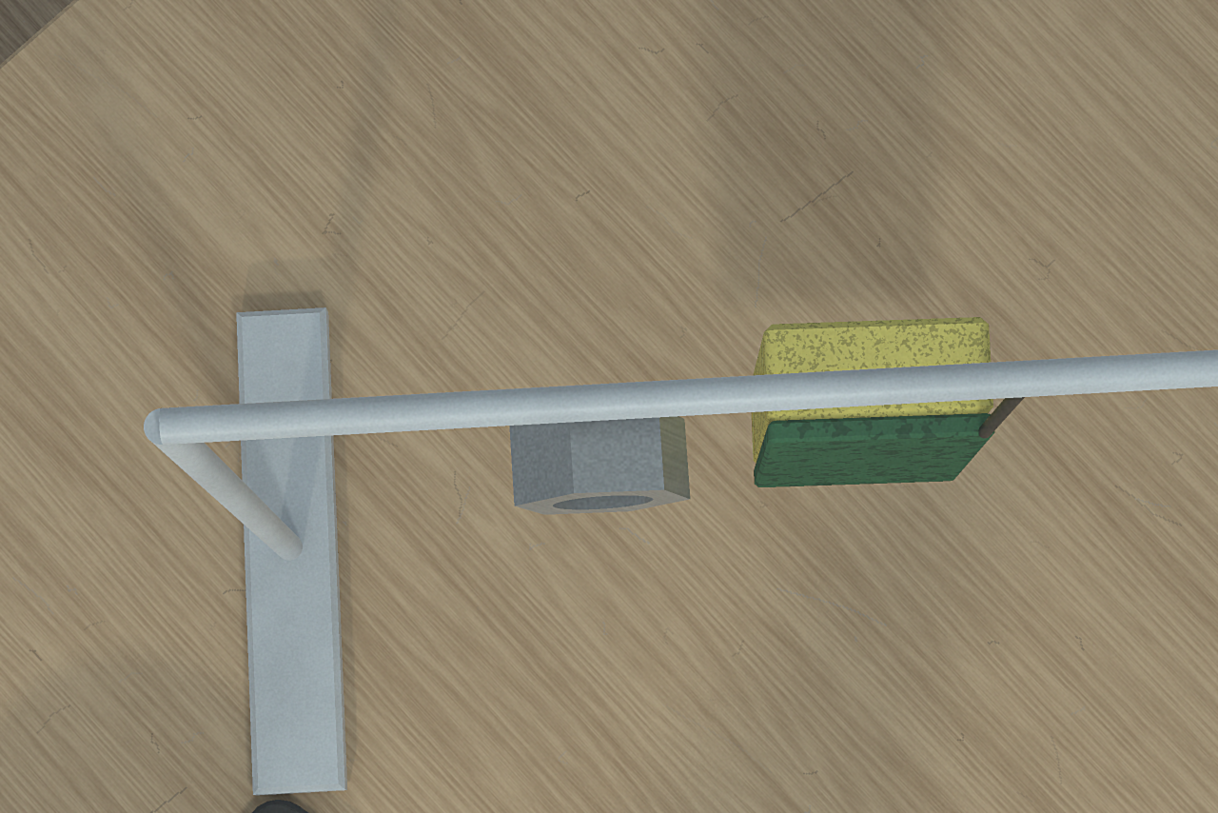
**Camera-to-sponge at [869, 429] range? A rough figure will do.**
29 inches

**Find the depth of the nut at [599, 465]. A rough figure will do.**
26 inches

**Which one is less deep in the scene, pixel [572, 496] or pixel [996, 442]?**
pixel [572, 496]

